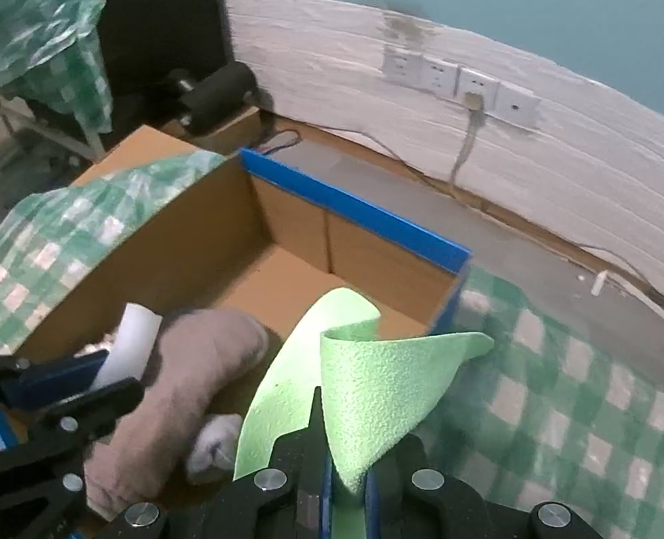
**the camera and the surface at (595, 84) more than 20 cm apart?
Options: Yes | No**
Yes

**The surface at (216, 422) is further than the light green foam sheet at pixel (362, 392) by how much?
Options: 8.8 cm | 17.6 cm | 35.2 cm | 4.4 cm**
17.6 cm

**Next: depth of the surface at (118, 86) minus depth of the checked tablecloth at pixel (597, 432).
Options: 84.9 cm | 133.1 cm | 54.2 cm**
54.2 cm

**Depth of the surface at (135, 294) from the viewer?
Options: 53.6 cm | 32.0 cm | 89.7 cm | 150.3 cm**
32.0 cm

